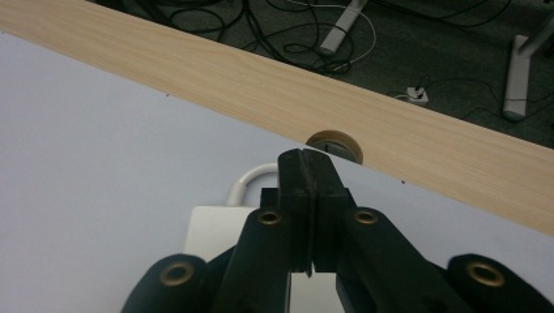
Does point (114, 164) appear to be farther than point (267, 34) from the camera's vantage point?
No

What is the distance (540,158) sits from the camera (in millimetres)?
240

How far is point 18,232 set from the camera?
0.597 feet

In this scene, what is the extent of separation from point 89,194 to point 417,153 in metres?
0.256

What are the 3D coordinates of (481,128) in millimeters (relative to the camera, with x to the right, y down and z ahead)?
(186, -25, 256)

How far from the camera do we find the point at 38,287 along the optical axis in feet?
0.542

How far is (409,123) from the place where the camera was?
0.848 ft

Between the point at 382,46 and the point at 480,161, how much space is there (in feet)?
3.969

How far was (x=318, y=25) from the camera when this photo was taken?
1.372 m

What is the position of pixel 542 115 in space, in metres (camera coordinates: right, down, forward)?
(1.019, -0.156, 1.080)

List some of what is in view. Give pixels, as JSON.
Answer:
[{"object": "white cord", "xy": [250, 172]}]

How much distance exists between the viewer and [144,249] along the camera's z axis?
6.96 inches

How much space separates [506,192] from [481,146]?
43mm

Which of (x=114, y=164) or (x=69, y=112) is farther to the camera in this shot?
(x=69, y=112)

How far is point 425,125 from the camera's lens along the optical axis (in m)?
0.257

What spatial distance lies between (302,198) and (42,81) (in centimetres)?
29.0

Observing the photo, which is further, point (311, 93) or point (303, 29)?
point (303, 29)

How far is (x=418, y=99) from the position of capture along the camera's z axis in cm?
112.1
